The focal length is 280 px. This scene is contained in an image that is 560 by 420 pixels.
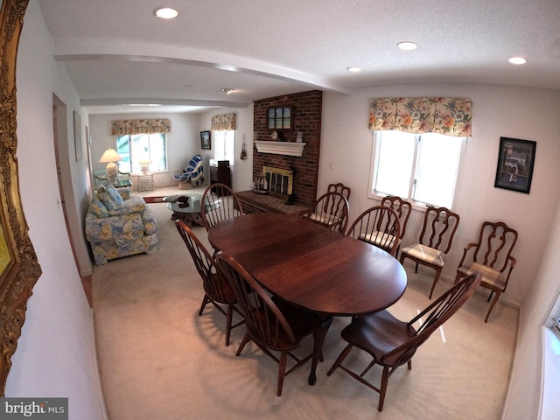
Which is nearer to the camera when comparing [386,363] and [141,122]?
[386,363]

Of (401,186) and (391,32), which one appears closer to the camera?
(391,32)

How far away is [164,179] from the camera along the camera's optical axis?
8586mm

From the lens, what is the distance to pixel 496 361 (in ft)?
7.04

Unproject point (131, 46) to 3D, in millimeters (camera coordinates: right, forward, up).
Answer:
(-1116, 2133, 1227)

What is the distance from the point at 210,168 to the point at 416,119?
577 cm

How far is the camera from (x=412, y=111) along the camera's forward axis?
3342 mm

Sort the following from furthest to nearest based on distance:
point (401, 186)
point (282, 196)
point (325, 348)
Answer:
point (282, 196)
point (401, 186)
point (325, 348)

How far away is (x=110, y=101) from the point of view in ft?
16.3

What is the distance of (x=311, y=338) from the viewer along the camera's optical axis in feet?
7.58

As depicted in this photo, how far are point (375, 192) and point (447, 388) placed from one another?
254cm

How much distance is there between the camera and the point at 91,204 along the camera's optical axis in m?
3.54

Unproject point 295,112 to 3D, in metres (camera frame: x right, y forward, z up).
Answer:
(0.26, 4.77, 1.64)

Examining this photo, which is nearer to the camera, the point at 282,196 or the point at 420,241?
the point at 420,241

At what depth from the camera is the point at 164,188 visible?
27.7ft

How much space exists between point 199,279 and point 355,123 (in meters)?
2.93

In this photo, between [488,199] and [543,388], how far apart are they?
2.24 meters

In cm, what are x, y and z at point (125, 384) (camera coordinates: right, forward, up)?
(-100, 184, -113)

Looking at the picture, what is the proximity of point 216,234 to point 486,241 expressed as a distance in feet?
9.30

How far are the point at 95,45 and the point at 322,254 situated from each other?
89.8 inches

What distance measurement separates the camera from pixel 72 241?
10.2 ft

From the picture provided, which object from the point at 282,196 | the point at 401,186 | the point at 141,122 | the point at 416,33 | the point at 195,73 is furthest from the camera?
the point at 141,122

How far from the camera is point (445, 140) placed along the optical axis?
3.29m
